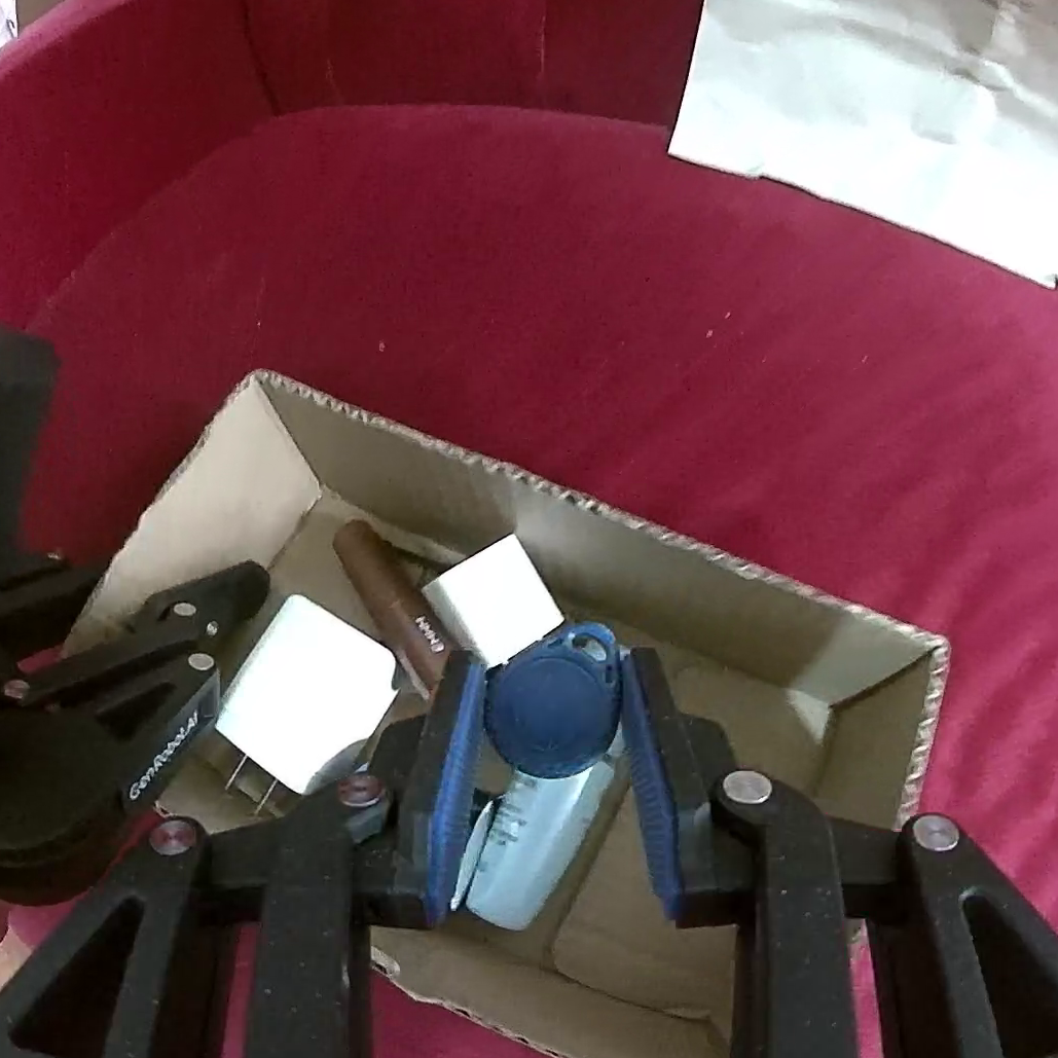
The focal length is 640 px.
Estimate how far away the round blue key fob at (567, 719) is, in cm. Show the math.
Real size: about 2.5 cm
Opposite edges: (525, 650), (593, 760)
Size in pixels = sqrt((593 - 525)^2 + (760 - 650)^2) = 129 px
Distance = focal length * real size / size in pixels = 640 * 2.5 / 129 = 12.4 cm
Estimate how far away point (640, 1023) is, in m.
0.12
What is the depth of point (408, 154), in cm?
35.4
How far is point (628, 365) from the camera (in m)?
0.25
